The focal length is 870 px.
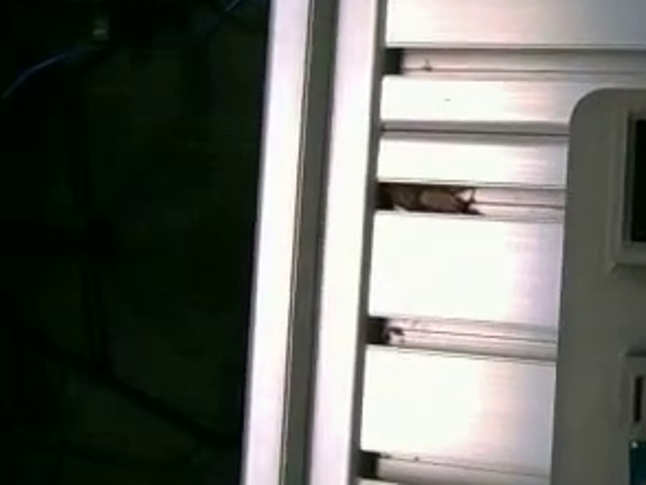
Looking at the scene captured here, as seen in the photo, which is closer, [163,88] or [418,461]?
[418,461]

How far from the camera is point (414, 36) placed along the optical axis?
0.813 ft

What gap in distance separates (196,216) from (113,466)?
32.7cm

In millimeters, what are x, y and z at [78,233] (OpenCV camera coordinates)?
(-299, -11, 1142)

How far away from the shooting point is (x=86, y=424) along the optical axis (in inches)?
44.67

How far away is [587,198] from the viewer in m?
0.217

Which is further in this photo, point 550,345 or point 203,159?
point 203,159

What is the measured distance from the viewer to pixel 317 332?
255 mm

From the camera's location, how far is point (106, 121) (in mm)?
1125

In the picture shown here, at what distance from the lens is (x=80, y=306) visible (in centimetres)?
113.8

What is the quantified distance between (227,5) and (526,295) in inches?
35.02

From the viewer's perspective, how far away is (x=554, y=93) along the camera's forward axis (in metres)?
0.232

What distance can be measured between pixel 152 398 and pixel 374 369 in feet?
2.933

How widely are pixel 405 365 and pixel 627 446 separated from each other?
0.215ft

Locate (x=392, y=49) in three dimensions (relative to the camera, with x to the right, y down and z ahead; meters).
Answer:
(0.020, -0.056, 0.251)

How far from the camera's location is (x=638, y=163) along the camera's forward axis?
0.697ft

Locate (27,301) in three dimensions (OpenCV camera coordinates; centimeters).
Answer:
(-36.6, 7.4, 116.6)

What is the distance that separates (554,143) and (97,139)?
0.963 m

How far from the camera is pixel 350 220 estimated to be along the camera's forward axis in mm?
251

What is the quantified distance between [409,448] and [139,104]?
0.927 metres

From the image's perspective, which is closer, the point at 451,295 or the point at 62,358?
the point at 451,295
